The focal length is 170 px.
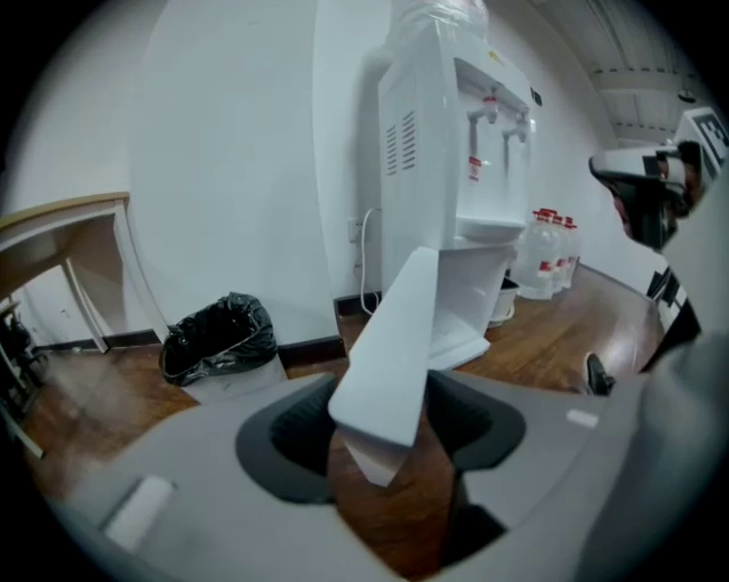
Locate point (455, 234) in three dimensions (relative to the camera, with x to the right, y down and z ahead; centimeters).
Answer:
(14.8, -9.2, 25.2)

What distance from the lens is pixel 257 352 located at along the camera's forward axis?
0.829 feet

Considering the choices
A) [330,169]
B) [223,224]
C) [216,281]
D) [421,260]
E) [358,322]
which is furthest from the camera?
[358,322]

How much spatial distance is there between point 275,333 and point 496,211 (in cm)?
62.1

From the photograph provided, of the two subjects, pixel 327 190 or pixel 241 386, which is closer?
pixel 241 386

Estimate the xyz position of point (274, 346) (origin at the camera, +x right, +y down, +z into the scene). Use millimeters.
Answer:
(-171, 106, 298)

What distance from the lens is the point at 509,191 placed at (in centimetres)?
27.2

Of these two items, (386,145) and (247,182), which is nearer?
(247,182)

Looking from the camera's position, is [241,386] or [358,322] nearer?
[241,386]

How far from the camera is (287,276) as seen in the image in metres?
0.390

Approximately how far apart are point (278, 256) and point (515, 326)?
89.2 centimetres

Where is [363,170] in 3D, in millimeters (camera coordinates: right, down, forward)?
(-3, -416, 516)

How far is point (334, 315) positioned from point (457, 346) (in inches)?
15.23

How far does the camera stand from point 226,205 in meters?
0.283

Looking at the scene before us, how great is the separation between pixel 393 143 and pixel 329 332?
0.513m

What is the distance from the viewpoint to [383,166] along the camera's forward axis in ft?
1.227

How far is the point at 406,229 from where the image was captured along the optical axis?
33.5cm

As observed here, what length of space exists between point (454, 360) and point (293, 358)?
0.477m

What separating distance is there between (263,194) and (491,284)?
0.599 meters

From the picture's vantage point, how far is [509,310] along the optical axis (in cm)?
56.8

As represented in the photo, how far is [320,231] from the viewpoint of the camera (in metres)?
0.364

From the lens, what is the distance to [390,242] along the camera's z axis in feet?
1.360

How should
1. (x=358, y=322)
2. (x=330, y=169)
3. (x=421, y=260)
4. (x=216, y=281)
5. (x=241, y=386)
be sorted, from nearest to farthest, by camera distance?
(x=421, y=260) < (x=241, y=386) < (x=216, y=281) < (x=330, y=169) < (x=358, y=322)
